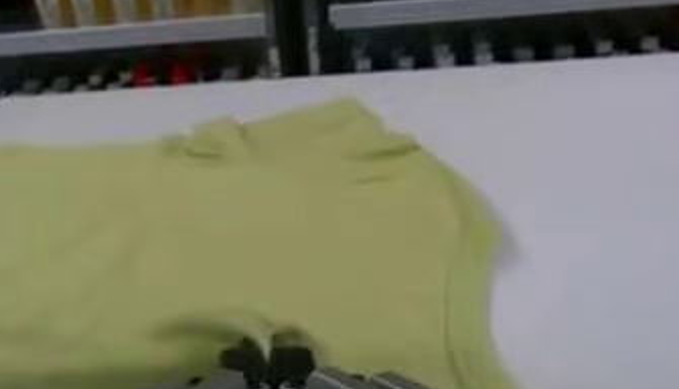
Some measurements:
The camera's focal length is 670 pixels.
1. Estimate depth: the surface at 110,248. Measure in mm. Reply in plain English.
The range from the camera to the surface at 110,248 is 441mm.
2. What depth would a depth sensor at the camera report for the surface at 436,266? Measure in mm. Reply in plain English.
In this image, the depth of the surface at 436,266 is roughly 411mm.
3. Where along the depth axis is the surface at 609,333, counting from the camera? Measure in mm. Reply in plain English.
The range from the camera to the surface at 609,333 is 359mm.
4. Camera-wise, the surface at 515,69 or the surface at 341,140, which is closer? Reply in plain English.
Of the surface at 515,69 and the surface at 341,140, nearest the camera position is the surface at 341,140.
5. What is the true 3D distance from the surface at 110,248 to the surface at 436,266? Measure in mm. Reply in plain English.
The vector from the surface at 110,248 to the surface at 436,266 has a length of 215mm.
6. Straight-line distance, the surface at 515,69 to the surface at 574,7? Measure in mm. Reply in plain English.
The Euclidean distance from the surface at 515,69 to the surface at 574,7 measures 545mm.
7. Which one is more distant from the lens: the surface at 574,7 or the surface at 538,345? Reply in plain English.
Comparing the surface at 538,345 and the surface at 574,7, the more distant object is the surface at 574,7.
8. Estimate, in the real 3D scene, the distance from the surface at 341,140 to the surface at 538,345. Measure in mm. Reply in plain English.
The direct distance between the surface at 341,140 and the surface at 538,345 works out to 254mm.
